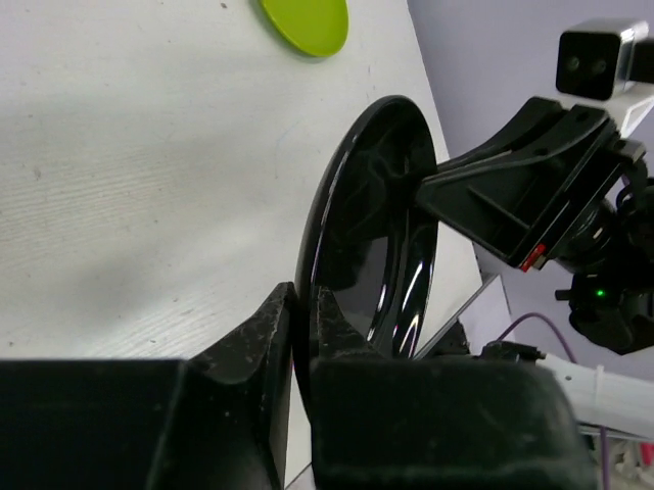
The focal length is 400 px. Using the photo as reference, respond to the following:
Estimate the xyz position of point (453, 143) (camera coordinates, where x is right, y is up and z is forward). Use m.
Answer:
(0.251, 0.198, 0.750)

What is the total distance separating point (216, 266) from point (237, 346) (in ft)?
0.98

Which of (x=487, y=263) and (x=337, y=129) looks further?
(x=487, y=263)

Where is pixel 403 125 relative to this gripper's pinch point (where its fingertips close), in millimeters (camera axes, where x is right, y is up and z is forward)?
(48, 80, 56)

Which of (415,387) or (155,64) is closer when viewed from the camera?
(415,387)

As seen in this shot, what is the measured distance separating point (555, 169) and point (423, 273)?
0.319ft

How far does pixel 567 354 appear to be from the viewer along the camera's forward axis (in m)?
0.77

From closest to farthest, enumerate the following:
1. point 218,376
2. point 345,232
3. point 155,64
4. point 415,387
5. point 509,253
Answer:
point 415,387, point 218,376, point 345,232, point 509,253, point 155,64

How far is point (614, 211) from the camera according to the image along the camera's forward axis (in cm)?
27.5

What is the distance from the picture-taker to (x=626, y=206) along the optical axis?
26.9 centimetres

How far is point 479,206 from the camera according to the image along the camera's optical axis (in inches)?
9.25

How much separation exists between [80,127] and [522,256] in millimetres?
327

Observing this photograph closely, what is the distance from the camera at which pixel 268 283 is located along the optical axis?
41.4cm

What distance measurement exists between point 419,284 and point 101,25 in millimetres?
322

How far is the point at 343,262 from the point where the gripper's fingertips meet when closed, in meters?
0.05

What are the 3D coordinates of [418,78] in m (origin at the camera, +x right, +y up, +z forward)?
(0.164, 0.283, 0.660)

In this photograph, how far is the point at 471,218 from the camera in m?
0.24

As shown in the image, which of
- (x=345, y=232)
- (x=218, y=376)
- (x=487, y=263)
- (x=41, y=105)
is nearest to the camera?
(x=218, y=376)

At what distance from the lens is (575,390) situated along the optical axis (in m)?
0.46

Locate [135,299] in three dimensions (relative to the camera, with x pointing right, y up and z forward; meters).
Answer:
(-0.148, -0.041, 0.321)

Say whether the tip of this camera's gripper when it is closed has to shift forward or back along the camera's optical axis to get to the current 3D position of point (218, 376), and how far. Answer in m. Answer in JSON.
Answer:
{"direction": "back", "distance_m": 0.080}

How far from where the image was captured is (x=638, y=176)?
252mm

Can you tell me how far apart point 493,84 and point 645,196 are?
0.49 metres

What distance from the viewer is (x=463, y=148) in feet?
2.44

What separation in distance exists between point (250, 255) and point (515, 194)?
25.1 cm

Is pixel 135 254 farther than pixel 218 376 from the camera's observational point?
Yes

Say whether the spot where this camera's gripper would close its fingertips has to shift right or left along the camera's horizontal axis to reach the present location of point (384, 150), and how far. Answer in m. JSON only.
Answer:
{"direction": "right", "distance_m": 0.039}
